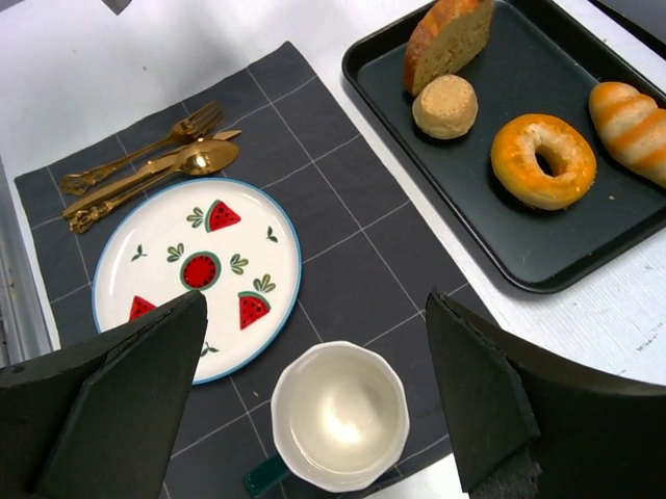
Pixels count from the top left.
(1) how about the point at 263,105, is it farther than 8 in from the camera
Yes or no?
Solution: yes
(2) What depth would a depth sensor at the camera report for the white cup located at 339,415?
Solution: around 10.7 in
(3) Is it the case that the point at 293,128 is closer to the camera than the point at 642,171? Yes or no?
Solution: no
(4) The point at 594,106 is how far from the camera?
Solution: around 15.8 in
